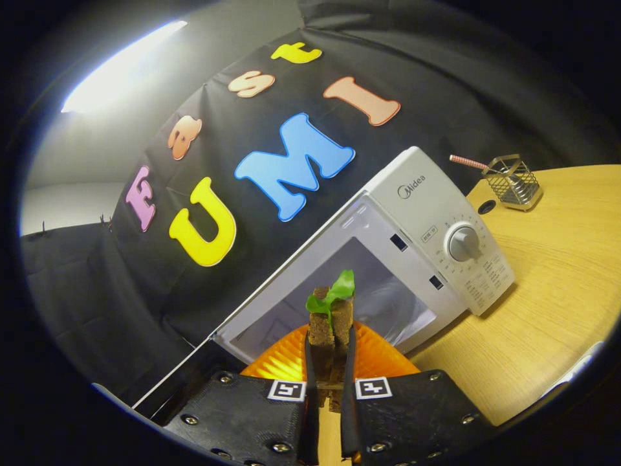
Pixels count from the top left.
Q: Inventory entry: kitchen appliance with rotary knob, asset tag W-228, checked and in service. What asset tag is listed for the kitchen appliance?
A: The asset tag listed is W-228.
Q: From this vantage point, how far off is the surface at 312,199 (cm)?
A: 64.9
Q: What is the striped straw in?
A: The striped straw is in a metal mesh holder.
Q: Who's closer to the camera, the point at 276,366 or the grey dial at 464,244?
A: point at 276,366
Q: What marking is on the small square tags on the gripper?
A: A black and white square pattern
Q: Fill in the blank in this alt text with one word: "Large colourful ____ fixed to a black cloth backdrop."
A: Letters
